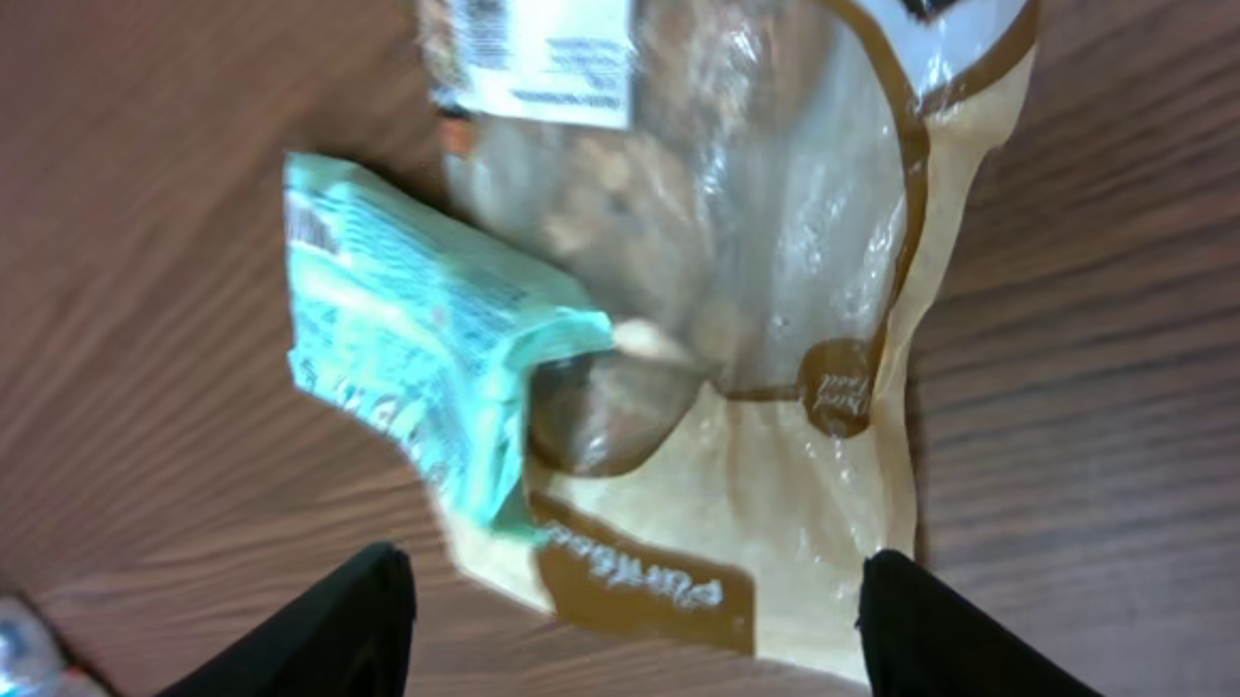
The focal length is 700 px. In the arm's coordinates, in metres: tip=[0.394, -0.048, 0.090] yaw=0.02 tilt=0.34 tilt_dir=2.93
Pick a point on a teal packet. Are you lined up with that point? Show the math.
Teal packet: at (432, 313)
Where the gripper would land: (760, 370)
Offset right in the picture: about -0.085 m
Offset up in the picture: about 0.007 m
Picture right, in the arm's axes = (cos(yaw), sin(yaw)) = (cos(0.02), sin(0.02)) = (1.000, 0.020)
Picture up, in the arm's axes = (-sin(yaw), cos(yaw)) = (-0.020, 1.000)
Move = offset right * picture right + offset up * picture up = -0.085 * (1.000, 0.020) + 0.007 * (-0.020, 1.000) = (-0.085, 0.005) m
New position = tip + move = (0.394, -0.048) + (-0.085, 0.005) = (0.309, -0.043) m
Length of the move = sqrt((-0.085)^2 + 0.005^2) = 0.085 m
Lined up (within 0.02 m)? 0.085 >= 0.02, so no
